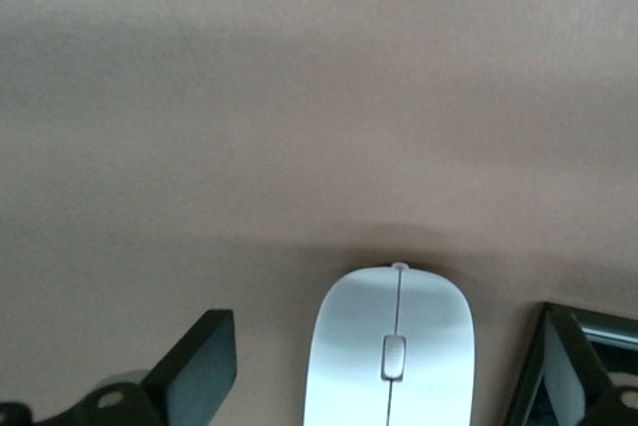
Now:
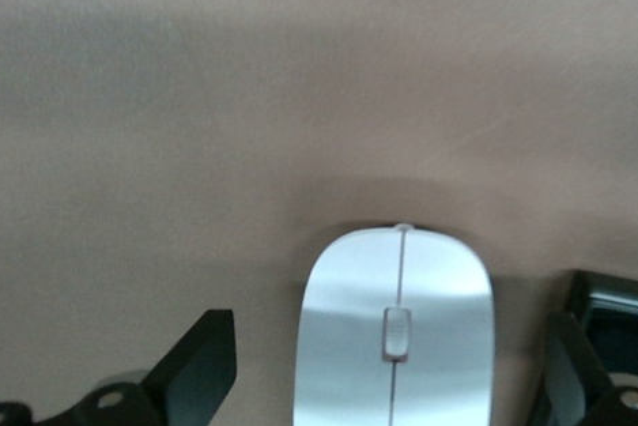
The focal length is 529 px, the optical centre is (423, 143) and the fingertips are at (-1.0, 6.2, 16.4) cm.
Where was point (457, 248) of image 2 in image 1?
[445, 286]
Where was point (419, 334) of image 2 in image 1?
[413, 359]
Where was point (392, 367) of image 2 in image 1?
[389, 385]
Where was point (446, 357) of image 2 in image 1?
[435, 379]
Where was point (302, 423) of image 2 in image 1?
out of view
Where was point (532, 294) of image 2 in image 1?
[506, 323]
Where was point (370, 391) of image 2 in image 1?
[370, 407]
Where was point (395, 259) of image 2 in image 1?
[393, 293]
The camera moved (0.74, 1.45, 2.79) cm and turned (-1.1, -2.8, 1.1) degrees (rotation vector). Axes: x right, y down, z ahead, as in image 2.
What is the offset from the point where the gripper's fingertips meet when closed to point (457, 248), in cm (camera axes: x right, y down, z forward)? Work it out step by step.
In image 1: (445, 286)
Lens distortion: small
Without the rotation = (445, 286) rotated by (1.1, 2.8, -1.1) degrees = (473, 275)
Disparity in y = 275 - 248 = 27 px
Pixels from centre = 275 - 143 = 132 px
Depth = (focal length * move down - pixels from centre * move ahead) / disparity = (529 * 1.45 - 132 * 2.79) / 27 = (767.05 - 368.28) / 27 = 398.77 / 27 = 14.8 cm
Right of the camera = (x - centre x) * depth / focal length = (457 - 423) * 14.8 / 529 = 1.0 cm
Down from the camera = (y - centre y) * depth / focal length = (248 - 143) * 14.8 / 529 = 2.9 cm
Offset = (right, down, depth) - fingertips = (1.0, 2.9, 14.8) - (-1.0, 6.2, 16.4) = (2.0, -3.3, -1.6) cm
Between the fingers? no
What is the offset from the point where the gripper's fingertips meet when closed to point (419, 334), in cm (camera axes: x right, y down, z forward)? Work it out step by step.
In image 1: (413, 359)
Lens distortion: small
Without the rotation = (413, 359) rotated by (1.1, 2.8, -1.1) degrees = (443, 347)
Disparity in x = 443 - 419 = 24 px
Pixels from centre = 443 - 423 = 20 px
Depth = (focal length * move right - pixels from centre * move ahead) / disparity = (529 * 0.74 - 20 * 2.79) / 24 = (391.46 - 55.8) / 24 = 335.66 / 24 = 14.0 cm
Right of the camera = (x - centre x) * depth / focal length = (419 - 423) * 14.0 / 529 = -0.1 cm
Down from the camera = (y - centre y) * depth / focal length = (334 - 143) * 14.0 / 529 = 5.1 cm
Offset = (right, down, depth) - fingertips = (-0.1, 5.1, 14.0) - (-1.0, 6.2, 16.4) = (0.9, -1.1, -2.4) cm
Between the fingers? maybe
